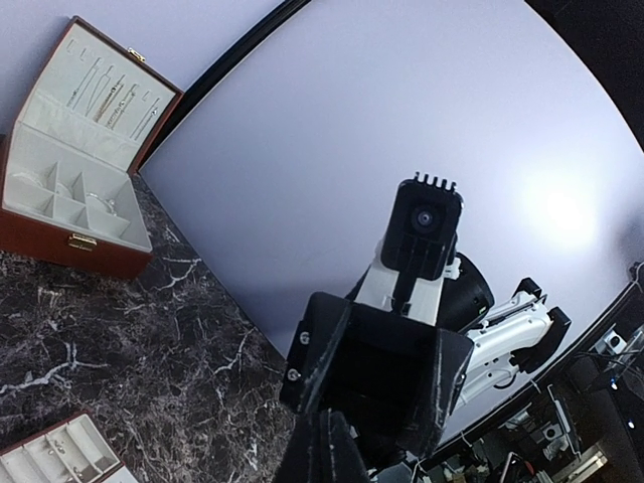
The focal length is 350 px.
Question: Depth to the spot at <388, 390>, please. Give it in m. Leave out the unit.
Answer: 0.173

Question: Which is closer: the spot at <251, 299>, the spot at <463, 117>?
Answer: spot at <463, 117>

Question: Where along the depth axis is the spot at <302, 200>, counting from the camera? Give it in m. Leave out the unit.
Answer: 0.704

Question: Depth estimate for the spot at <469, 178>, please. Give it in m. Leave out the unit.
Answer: 0.635

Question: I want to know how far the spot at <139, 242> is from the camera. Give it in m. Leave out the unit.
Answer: 0.452

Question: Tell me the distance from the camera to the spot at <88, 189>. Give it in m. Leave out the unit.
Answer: 0.471

